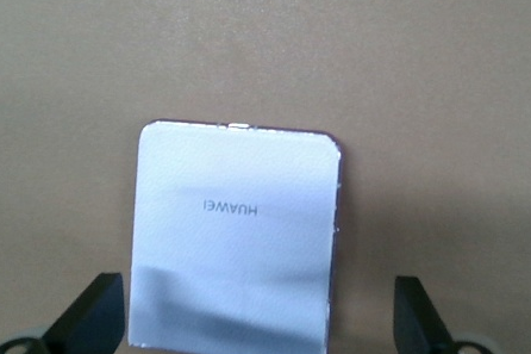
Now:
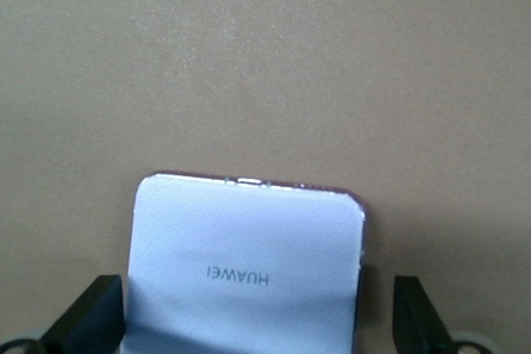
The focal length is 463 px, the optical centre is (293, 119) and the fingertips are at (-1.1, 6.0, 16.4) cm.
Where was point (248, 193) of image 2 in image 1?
[237, 136]
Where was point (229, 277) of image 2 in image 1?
[222, 209]
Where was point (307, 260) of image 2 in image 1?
[290, 193]
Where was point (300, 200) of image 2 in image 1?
[283, 141]
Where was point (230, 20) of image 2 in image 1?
out of view
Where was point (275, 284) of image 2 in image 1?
[263, 214]
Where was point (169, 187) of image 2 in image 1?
[168, 132]
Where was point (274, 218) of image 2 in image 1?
[260, 157]
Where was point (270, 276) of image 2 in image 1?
[259, 207]
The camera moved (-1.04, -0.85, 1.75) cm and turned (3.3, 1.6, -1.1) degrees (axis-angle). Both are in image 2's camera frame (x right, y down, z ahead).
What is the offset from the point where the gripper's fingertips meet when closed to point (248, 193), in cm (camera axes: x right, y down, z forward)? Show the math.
Same point in image 1: (237, 136)
Lens distortion: small
With the camera's turn undone = (237, 136) rotated by (-3.3, -1.6, 1.1) degrees = (223, 162)
Disparity in y = 162 - 193 = -31 px
Pixels from centre = 162 - 119 = 43 px
Depth = (focal length × move down - pixels from centre × move ahead) / disparity = (463 × (-0.85) - 43 × 1.75) / (-31) = (-393.55 - 75.25) / (-31) = -468.8 / (-31) = 15.1 cm
Right of the camera = (x - centre x) × depth / focal length = (248 - 293) × 15.1 / 463 = -1.5 cm
Down from the camera = (y - centre y) × depth / focal length = (193 - 119) × 15.1 / 463 = 2.4 cm
From the fingertips = (right, down, depth) - fingertips = (-1.5, 2.4, 15.1) - (-1.1, 6.0, 16.4) = (-0.4, -3.6, -1.3) cm
Would closing now pinch that exact spot? no
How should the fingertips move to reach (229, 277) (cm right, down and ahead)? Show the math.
Same point in image 1: (222, 209)
Lens distortion: small
With the camera's turn undone = (222, 209) rotated by (-3.3, -1.6, 1.1) degrees = (206, 236)
Disparity in y = 236 - 277 = -41 px
Pixels from centre = 236 - 119 = 117 px
Depth = (focal length × move down - pixels from centre × move ahead) / disparity = (463 × (-0.85) - 117 × 1.75) / (-41) = (-393.55 - 204.75) / (-41) = -598.3 / (-41) = 14.6 cm
Right of the camera = (x - centre x) × depth / focal length = (229 - 293) × 14.6 / 463 = -2.0 cm
Down from the camera = (y - centre y) × depth / focal length = (277 - 119) × 14.6 / 463 = 5.0 cm
From the fingertips = (right, down, depth) - fingertips = (-2.0, 5.0, 14.6) - (-1.1, 6.0, 16.4) = (-0.9, -1.0, -1.8) cm
Would closing now pinch that exact spot? maybe
